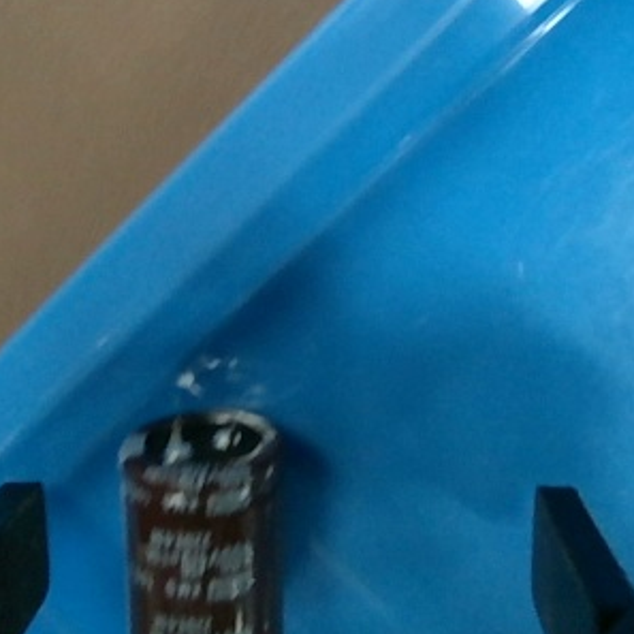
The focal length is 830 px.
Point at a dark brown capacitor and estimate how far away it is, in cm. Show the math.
Location: (199, 474)
Edges: (128, 560), (277, 558)
Span in the image = √((277 − 128)² + (560 − 558)²) = 149 px
True span ≈ 2.7 cm
Distance from the camera = focal length × true span ÷ span in the image = 830 × 2.7 ÷ 149 = 15.0 cm
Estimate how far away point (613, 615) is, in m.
0.113
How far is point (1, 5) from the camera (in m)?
0.159
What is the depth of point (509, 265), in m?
0.152
